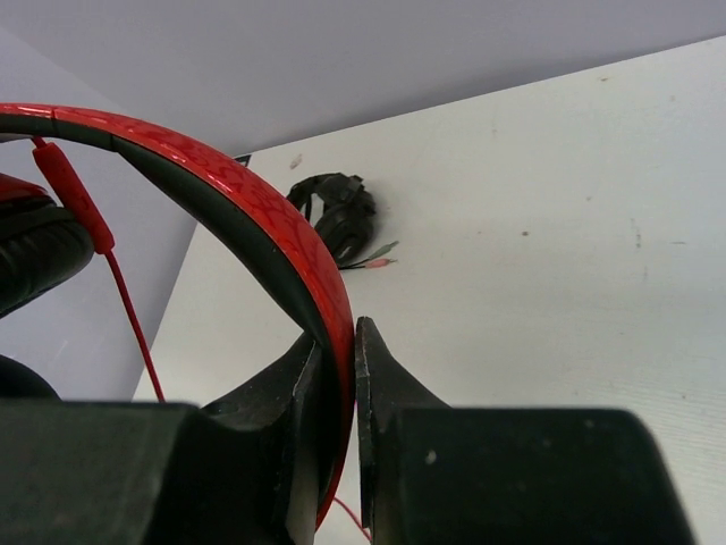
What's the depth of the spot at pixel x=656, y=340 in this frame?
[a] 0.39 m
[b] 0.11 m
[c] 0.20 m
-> a
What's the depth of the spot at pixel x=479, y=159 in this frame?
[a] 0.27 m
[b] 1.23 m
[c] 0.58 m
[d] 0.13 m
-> c
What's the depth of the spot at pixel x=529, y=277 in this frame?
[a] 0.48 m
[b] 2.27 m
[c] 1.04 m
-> a
